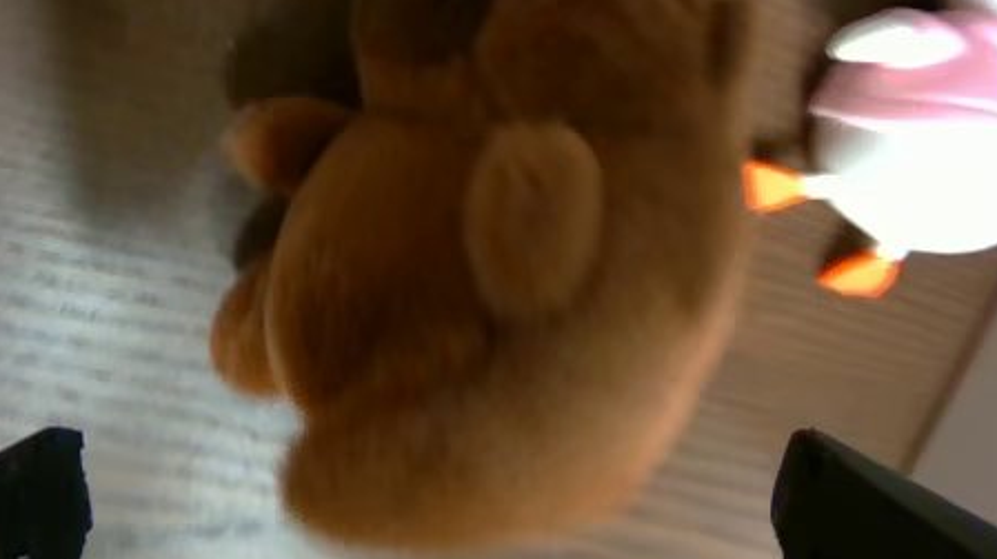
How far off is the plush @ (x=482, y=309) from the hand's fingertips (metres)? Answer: Right now, the plush @ (x=482, y=309) is 0.02m from the gripper tips.
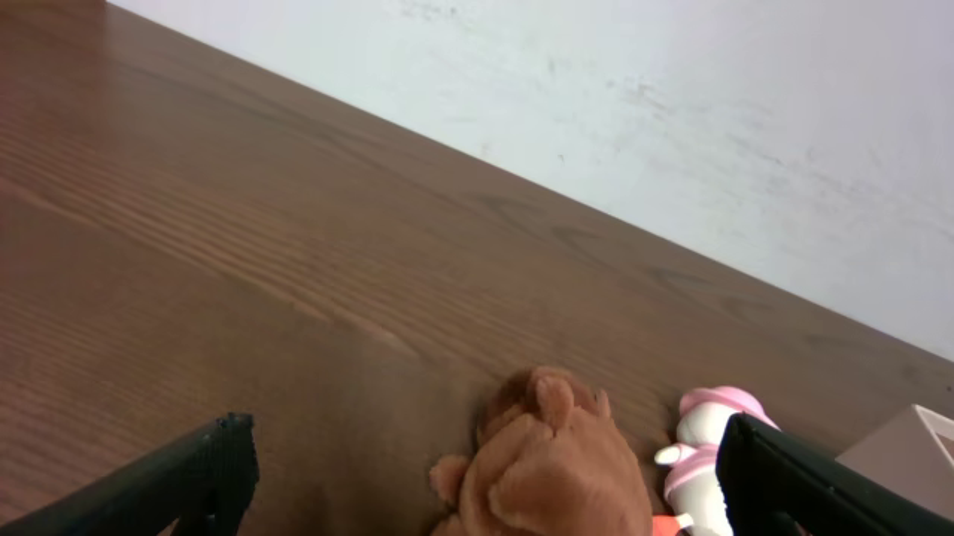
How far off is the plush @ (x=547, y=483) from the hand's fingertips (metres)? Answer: Right now, the plush @ (x=547, y=483) is 0.10m from the gripper tips.
